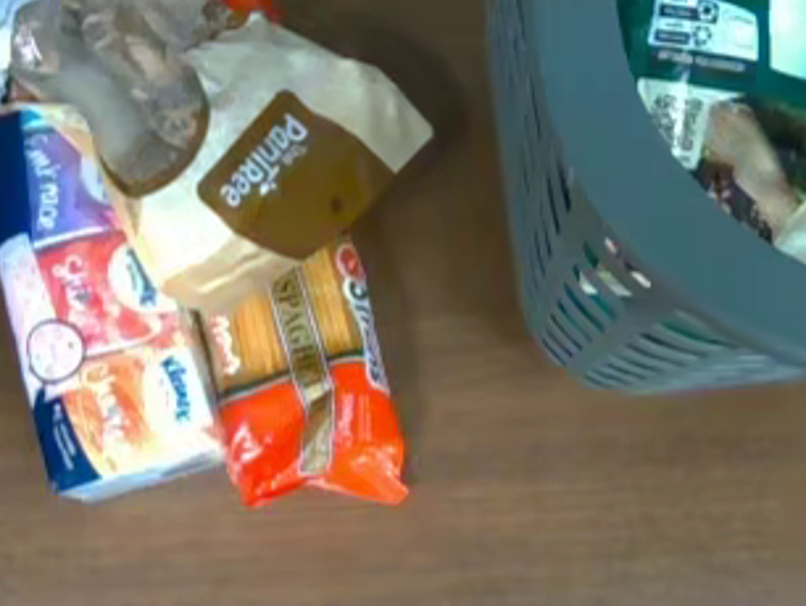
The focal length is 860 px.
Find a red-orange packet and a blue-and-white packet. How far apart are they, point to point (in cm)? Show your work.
Red-orange packet: at (309, 388), depth ~ 38.7 cm
Blue-and-white packet: at (85, 322), depth ~ 36.9 cm
Difference across the image ~ 9.9 cm
Depth difference = 38.7 - 36.9 = 1.8 cm
Distance = sqrt(difference across the image**2 + depth difference**2) = sqrt(9.9**2 + 1.8**2) = 10.1 cm
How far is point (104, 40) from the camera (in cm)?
37.6
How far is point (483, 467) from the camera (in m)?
0.430
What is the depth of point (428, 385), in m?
0.435
